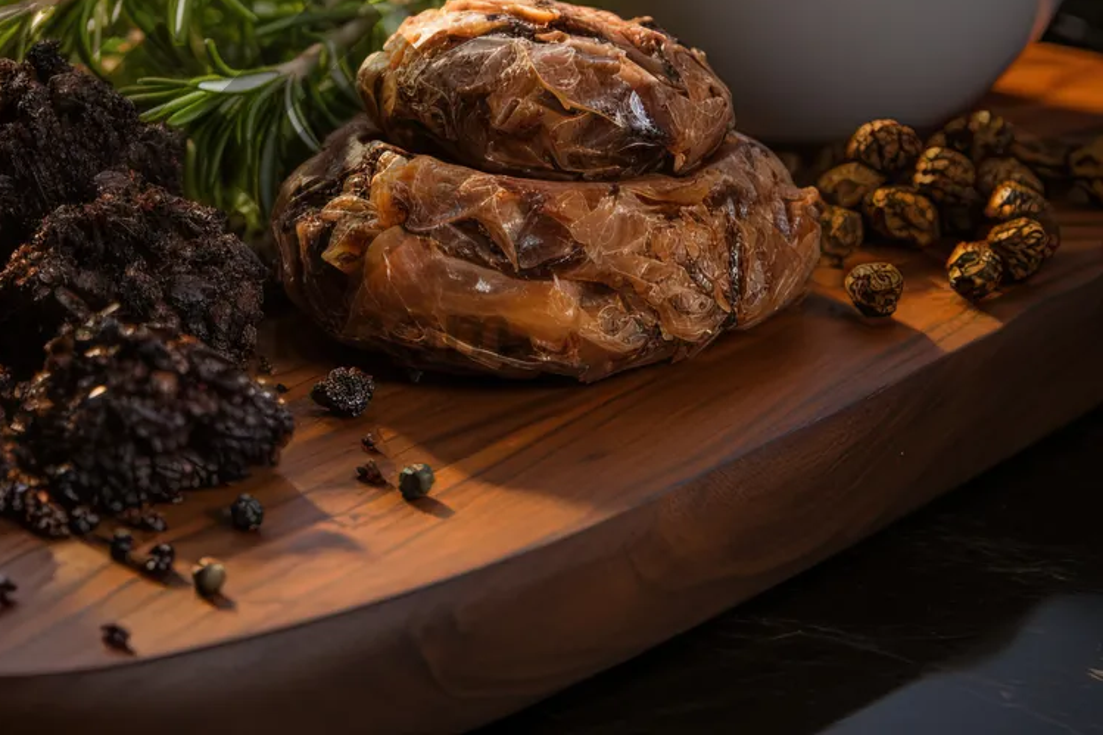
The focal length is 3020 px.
Question: Estimate depth: the caramelized onion bundle at pixel (x=539, y=257). Give it in metres. Answer in a sentence.
Answer: It's roughly 0.542 meters from the lens.

Question: At what distance from the camera does the spot at (x=887, y=448) appear, in metres? Tell me briefly.
Answer: 0.539 meters.

Question: what is distance of the spot at (x=383, y=315) to the camera
Give it in metres. Tell me briefly.
Answer: Roughly 0.545 meters.

Question: Estimate the distance that separates the caramelized onion bundle at pixel (x=539, y=257) and the spot at (x=59, y=566). Give it in metres. Tell me briefly.
Answer: Around 0.111 meters, point to point.

Question: distance camera the spot at (x=575, y=426)
Give it in metres. Tell me briefly.
Answer: About 0.531 meters.

Question: From the camera, how far is the spot at (x=59, y=566), in metres? Tell me briefly.
Answer: Around 0.486 meters.

